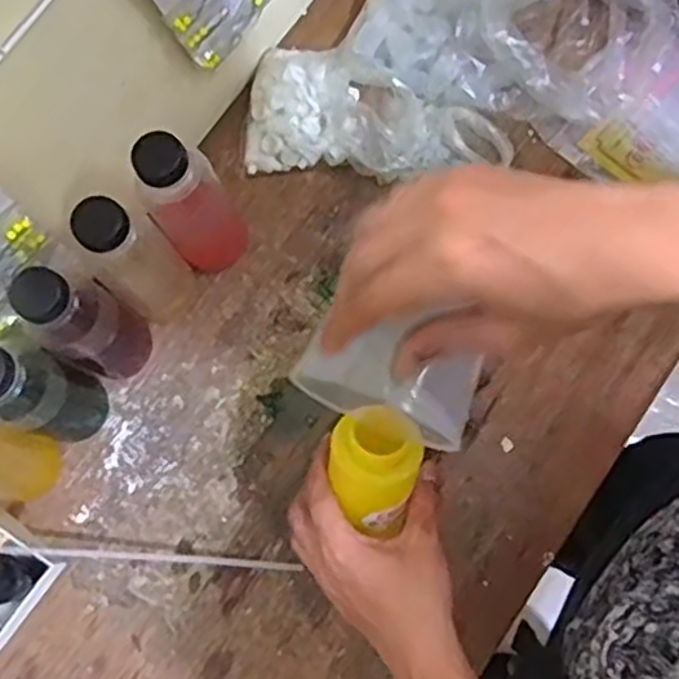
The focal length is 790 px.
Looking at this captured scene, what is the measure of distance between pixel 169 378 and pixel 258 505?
145 mm

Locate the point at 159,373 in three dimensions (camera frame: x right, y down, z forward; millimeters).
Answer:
(-170, 32, 747)

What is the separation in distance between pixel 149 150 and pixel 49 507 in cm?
34.6

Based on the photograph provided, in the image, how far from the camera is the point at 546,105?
750 mm

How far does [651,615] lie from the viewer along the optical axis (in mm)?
429

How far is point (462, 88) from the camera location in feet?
2.49

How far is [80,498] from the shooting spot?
0.73 m

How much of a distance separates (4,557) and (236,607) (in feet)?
0.66

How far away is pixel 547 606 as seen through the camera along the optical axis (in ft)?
4.37

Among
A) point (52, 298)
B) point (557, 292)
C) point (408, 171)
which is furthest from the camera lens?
point (408, 171)

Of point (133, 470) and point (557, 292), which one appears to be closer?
point (557, 292)

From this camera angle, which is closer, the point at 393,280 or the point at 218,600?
the point at 393,280

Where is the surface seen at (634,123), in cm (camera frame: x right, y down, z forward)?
(28.5, -20.9, 76.4)

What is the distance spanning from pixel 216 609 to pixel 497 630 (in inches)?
9.69

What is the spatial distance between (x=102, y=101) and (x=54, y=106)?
0.04 meters

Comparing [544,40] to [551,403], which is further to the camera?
[544,40]

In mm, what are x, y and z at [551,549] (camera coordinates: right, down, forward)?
(188, 185, 703)

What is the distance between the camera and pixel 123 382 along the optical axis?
2.455 ft

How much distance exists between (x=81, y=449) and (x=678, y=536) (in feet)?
1.70

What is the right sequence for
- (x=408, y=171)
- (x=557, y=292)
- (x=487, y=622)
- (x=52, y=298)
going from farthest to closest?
(x=408, y=171) → (x=487, y=622) → (x=52, y=298) → (x=557, y=292)

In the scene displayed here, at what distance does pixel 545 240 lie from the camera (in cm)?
33.1

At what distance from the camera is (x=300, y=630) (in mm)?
687

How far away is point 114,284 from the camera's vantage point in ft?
2.17
